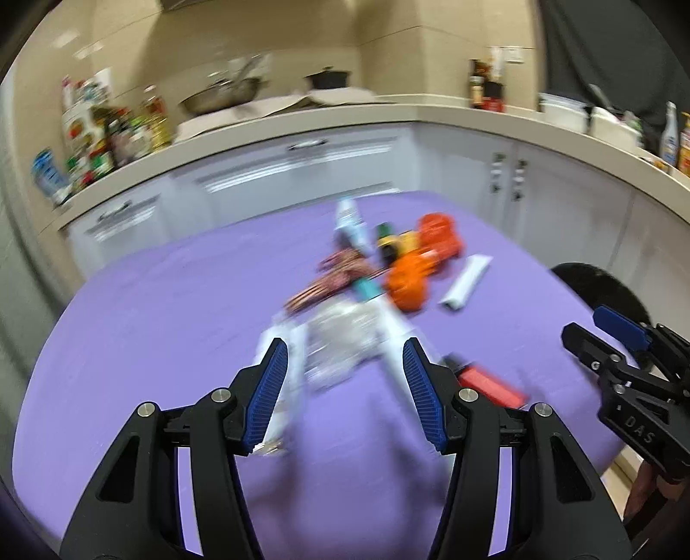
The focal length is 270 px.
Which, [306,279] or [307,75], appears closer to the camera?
[306,279]

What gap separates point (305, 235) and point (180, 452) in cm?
31.8

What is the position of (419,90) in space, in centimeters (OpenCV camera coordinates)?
(29.1, -75.8, 84.8)

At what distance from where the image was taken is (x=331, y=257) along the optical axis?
0.302 m

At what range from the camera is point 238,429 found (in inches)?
2.50

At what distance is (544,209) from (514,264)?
1.364ft

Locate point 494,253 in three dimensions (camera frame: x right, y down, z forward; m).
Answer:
(0.189, -0.032, 0.305)

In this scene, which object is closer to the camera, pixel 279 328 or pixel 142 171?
pixel 279 328

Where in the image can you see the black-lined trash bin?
(600, 289)

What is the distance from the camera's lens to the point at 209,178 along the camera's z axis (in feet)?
2.057

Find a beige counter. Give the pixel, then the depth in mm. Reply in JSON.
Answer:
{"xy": [301, 116], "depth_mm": 639}

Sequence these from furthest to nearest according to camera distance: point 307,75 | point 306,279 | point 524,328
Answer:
point 307,75
point 306,279
point 524,328

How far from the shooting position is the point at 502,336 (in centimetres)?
20.5

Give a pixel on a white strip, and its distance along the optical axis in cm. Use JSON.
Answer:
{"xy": [466, 282], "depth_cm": 24.6}

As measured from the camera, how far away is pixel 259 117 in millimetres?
632

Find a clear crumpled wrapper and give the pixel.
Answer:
(340, 340)

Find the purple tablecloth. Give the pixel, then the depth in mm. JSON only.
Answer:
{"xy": [172, 302], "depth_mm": 285}

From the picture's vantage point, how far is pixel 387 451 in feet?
0.472

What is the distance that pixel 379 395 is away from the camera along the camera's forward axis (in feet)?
0.588

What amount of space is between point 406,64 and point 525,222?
2.681 ft

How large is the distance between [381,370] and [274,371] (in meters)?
0.116

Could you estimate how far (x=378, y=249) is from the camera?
30.8 cm
